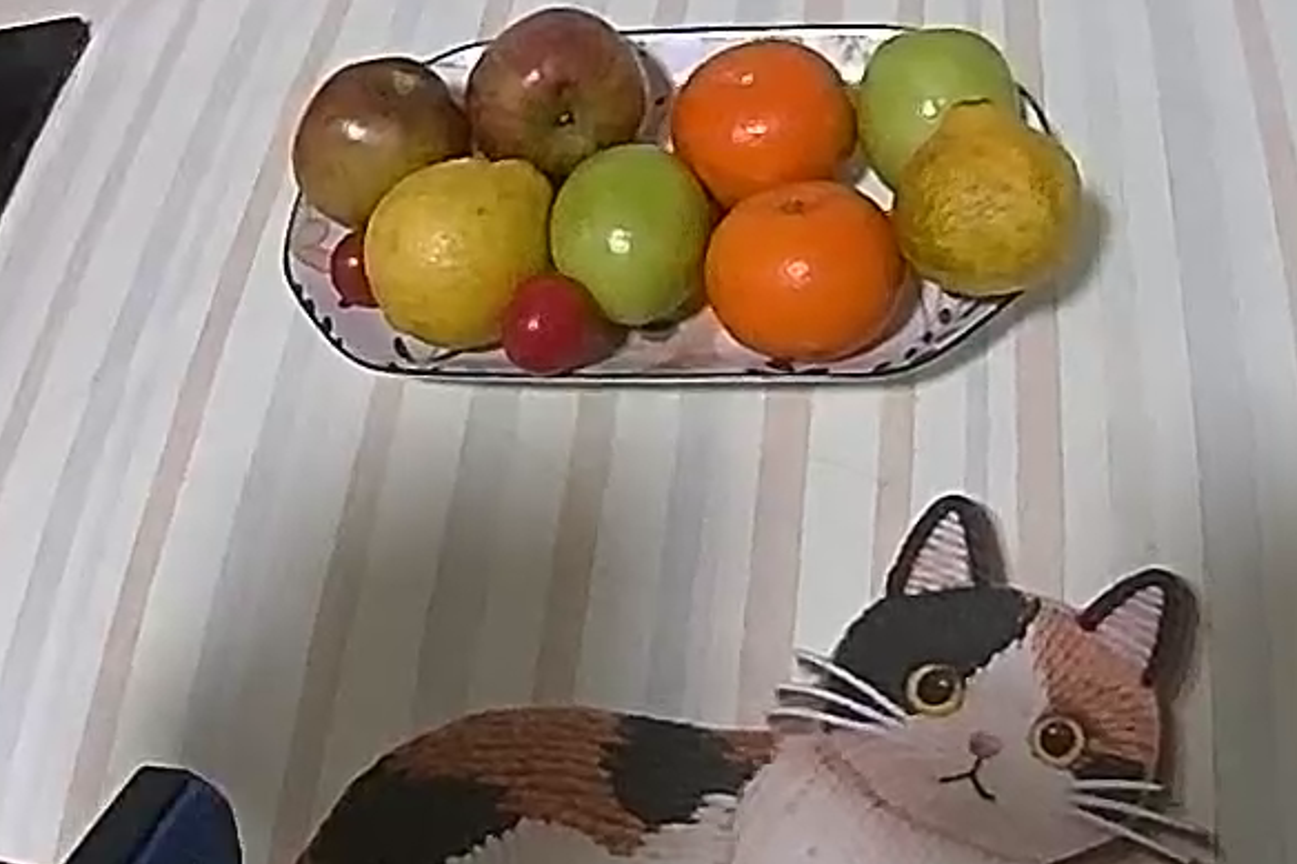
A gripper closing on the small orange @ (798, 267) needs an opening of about 6 cm.
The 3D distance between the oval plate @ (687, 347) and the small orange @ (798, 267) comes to 6 cm.
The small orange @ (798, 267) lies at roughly 42 cm from the camera.
